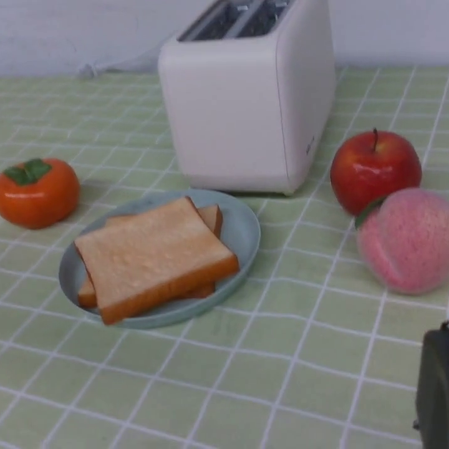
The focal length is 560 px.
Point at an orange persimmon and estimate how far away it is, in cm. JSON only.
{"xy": [36, 186], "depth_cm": 59.5}
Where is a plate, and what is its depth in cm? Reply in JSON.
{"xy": [241, 223], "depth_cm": 55.1}
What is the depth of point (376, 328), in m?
0.43
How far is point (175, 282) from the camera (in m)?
0.46
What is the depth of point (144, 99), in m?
0.88
